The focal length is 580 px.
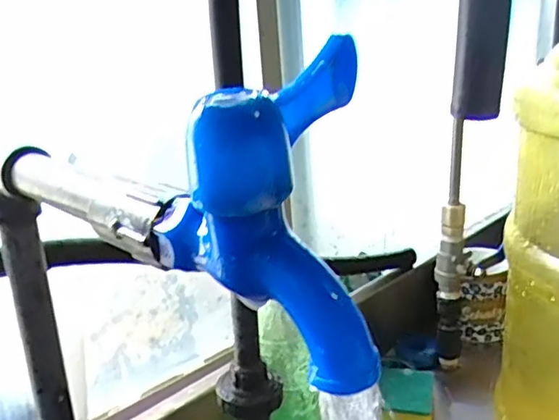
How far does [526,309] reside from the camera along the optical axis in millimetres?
461

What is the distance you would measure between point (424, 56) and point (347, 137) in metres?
0.322

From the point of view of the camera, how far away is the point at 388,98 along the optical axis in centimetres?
60.4

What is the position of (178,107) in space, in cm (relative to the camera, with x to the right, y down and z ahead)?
(-7.2, -7.3, 41.2)

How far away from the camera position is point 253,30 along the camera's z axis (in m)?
0.617

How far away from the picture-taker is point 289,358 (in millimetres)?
510

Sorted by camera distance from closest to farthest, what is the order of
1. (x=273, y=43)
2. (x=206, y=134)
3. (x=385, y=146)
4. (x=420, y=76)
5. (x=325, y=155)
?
(x=206, y=134), (x=420, y=76), (x=273, y=43), (x=385, y=146), (x=325, y=155)

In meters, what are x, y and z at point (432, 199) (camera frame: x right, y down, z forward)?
(0.216, -0.015, 0.817)

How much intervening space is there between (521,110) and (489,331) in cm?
39.3

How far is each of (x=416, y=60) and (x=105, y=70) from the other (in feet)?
0.804

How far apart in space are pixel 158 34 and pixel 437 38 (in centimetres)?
18.9

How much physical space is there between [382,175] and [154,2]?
48.6 centimetres

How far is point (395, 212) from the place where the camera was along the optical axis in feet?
2.933

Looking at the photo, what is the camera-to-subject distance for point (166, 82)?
15.98 inches

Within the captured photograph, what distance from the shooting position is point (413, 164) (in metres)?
0.744

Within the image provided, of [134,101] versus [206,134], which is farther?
[134,101]

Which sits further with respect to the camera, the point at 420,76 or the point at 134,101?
the point at 420,76

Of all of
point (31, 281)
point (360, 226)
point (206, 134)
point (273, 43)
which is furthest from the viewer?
point (360, 226)

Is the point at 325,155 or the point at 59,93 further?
the point at 325,155

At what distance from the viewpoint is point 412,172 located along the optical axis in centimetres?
76.6

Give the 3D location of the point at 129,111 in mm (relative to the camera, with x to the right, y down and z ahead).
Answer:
(-114, -75, 439)

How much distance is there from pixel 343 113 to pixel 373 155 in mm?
81

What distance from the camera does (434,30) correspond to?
379 mm
